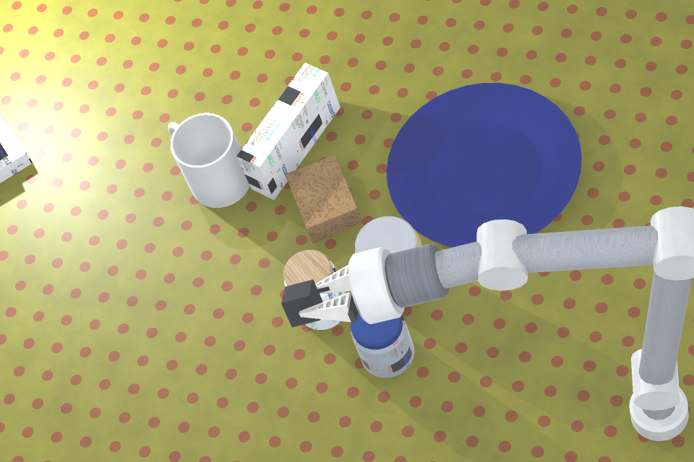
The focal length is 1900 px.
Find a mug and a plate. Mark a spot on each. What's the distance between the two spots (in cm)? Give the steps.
Mug: pixel (204, 149), depth ≈ 267.3 cm
Plate: pixel (483, 162), depth ≈ 260.4 cm
Gap in the image plane ≈ 38.7 cm
Depth gap = 267.3 - 260.4 = 6.9 cm
Straight-line distance = sqrt(gap in the image plane^2 + depth gap^2) = sqrt(38.7^2 + 6.9^2) = 39.3 cm
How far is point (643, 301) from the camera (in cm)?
245.9
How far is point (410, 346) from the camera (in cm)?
245.4
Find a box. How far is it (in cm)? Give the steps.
Location: (324, 198)
Edges: (310, 164), (338, 233)
Apparent span = sqrt((338 - 310)^2 + (233 - 164)^2) = 74 px
True span ≈ 10.5 cm
Distance = focal length * true span / apparent span = 1900 * 10.5 / 74 = 269.6 cm
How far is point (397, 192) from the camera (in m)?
2.59
